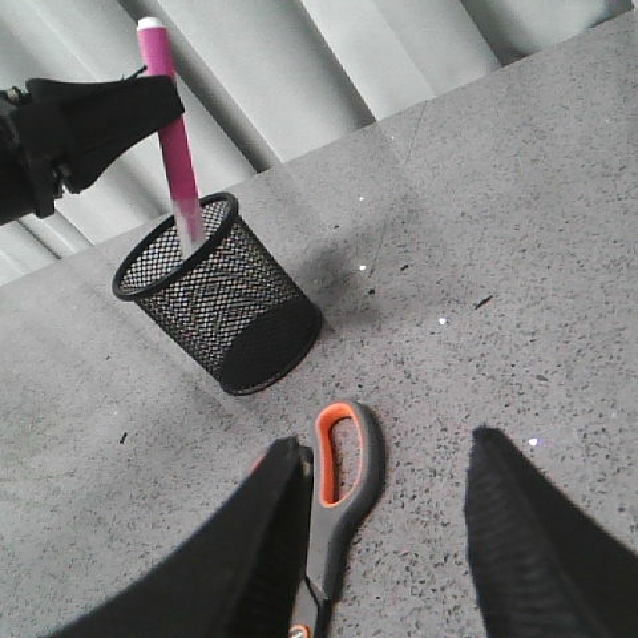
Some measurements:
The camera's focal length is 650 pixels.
Am I, at my fingertips, closer than 0.2 m to the pen? Write 1 for yes and 0 for no.
0
